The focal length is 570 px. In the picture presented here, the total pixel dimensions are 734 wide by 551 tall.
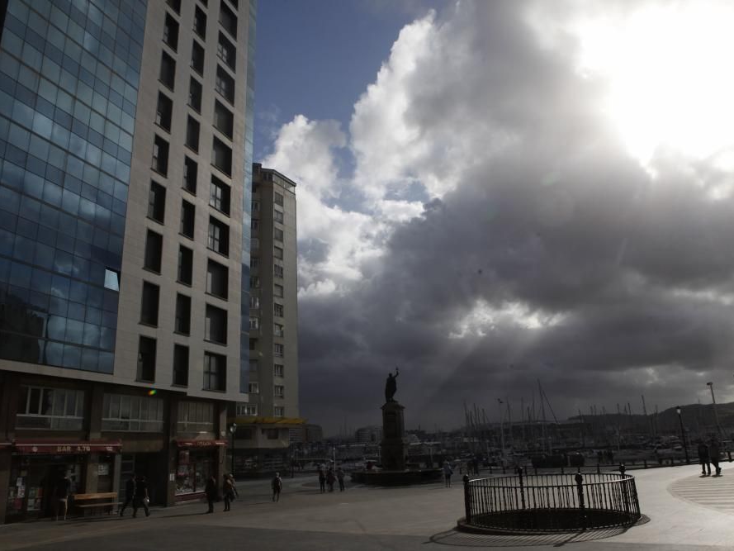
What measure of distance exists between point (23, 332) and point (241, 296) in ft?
60.4

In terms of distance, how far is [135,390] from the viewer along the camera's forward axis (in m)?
31.6

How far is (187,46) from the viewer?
40313 mm

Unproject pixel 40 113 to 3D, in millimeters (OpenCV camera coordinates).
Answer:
(-15481, -7659, 26877)

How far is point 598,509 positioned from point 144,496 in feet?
63.5

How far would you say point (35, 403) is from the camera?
2576cm

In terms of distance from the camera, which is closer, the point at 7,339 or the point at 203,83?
the point at 7,339

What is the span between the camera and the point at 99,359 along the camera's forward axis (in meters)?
28.6

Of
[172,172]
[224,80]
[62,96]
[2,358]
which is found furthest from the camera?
[224,80]

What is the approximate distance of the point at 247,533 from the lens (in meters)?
17.3

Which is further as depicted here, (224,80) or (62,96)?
(224,80)

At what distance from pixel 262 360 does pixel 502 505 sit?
5686 centimetres

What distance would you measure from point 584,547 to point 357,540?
560cm

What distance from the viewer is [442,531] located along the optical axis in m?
15.6

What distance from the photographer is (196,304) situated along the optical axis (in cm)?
3708

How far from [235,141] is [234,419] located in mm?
32231

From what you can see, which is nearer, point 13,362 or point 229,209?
point 13,362

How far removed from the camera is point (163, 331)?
111 ft

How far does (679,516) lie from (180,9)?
41552mm

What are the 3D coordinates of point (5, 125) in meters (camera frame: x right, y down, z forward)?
(-15.91, -6.57, 24.95)

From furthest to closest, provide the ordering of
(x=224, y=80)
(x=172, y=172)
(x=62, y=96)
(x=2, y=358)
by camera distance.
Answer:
(x=224, y=80)
(x=172, y=172)
(x=62, y=96)
(x=2, y=358)

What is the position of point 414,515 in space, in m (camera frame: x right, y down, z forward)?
(1.68, 8.43, 20.11)

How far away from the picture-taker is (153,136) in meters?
35.4
